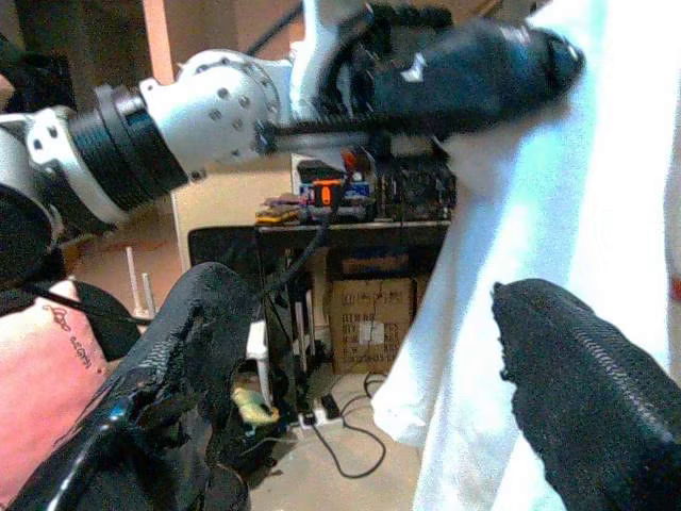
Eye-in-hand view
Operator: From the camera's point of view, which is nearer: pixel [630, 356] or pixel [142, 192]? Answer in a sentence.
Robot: I'd say pixel [630, 356].
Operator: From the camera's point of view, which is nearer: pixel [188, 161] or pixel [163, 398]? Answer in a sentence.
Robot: I'd say pixel [163, 398].
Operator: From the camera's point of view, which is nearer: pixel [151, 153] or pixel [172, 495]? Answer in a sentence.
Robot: I'd say pixel [172, 495].
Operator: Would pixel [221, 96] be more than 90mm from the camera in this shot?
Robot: yes
